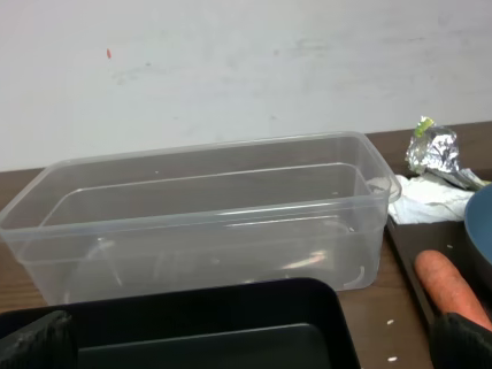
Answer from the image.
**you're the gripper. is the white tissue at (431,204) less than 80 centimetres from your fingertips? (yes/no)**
Yes

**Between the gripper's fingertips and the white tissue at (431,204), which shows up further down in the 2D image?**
The gripper's fingertips

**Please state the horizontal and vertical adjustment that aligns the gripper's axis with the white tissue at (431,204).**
Right 18.3 centimetres, down 10.4 centimetres

